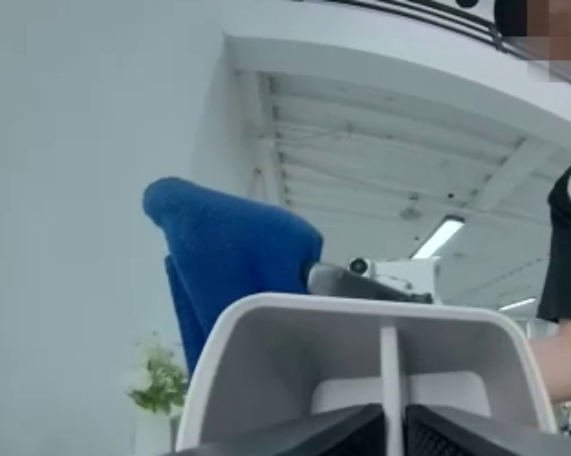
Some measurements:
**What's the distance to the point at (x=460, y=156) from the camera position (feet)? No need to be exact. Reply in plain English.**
That's 6 feet.

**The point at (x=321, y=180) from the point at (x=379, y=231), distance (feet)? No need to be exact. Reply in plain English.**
Estimated: 3 feet.

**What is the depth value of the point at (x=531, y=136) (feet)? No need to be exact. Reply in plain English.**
The point at (x=531, y=136) sits about 5 feet away.

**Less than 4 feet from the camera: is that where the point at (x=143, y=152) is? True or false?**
True

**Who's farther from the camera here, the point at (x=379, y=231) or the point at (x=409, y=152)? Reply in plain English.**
It's the point at (x=379, y=231).

